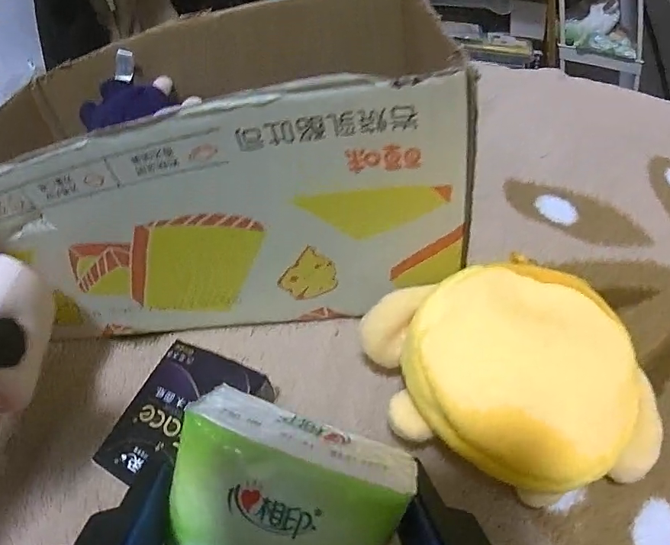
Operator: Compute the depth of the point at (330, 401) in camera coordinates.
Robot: 0.184 meters
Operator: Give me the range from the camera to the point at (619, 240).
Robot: 0.231 meters
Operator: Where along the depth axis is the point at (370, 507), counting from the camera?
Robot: 0.085 meters
